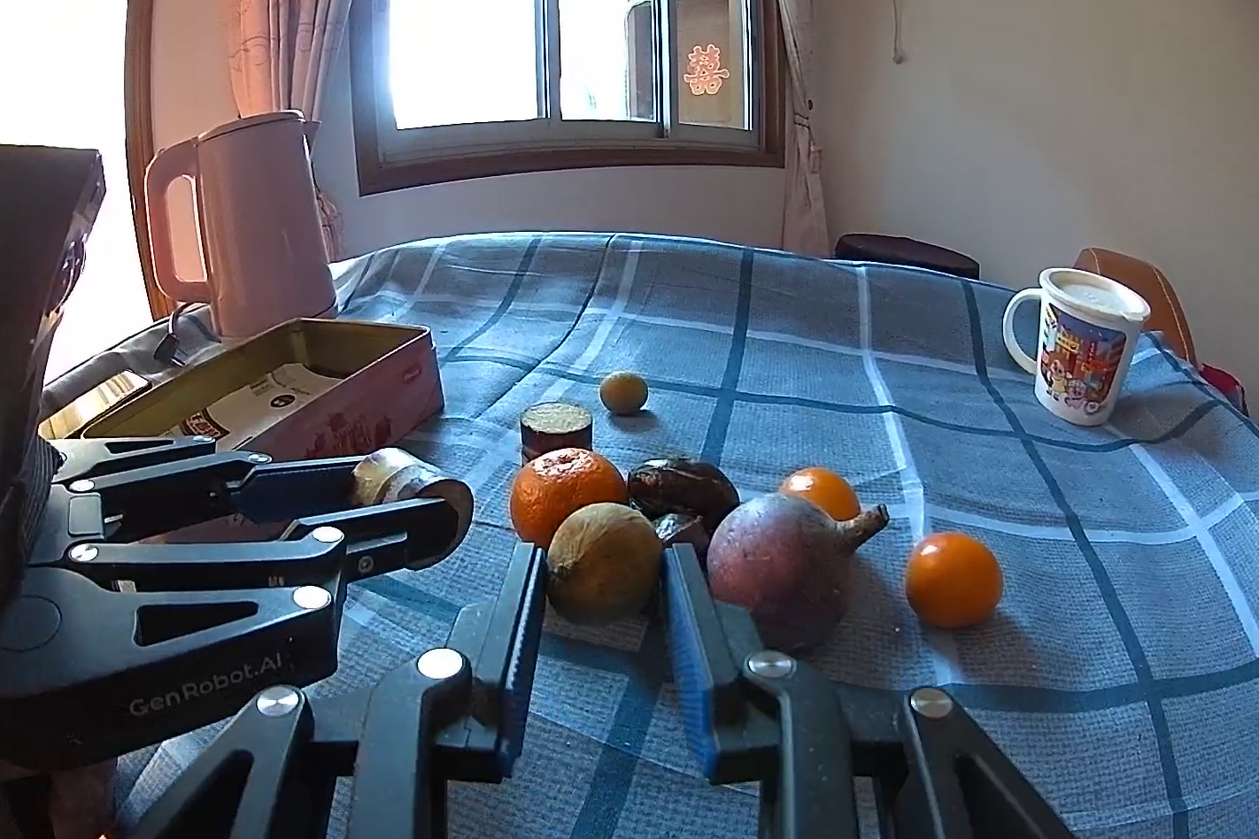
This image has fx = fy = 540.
Query: Looking through the camera, which side of the small brownish fruit at x=604, y=554 does the pink kettle at x=265, y=274 not sit on, right or left?
Result: right
Query: To avoid crossing, the arm entering from the image's left edge should take which object, the small brownish fruit at x=604, y=554 or the pink kettle at x=265, y=274?
Result: the pink kettle
Query: A robot must accept the correct claim about distance to the camera. Which does it accept: the pink kettle at x=265, y=274 is nearer or the small brownish fruit at x=604, y=554 is nearer?
Result: the small brownish fruit is nearer
Query: If this photo were converted to a disparity image with closer points shown lighter, which would be darker, the small brownish fruit at x=604, y=554 or the pink kettle at x=265, y=274?
Result: the pink kettle
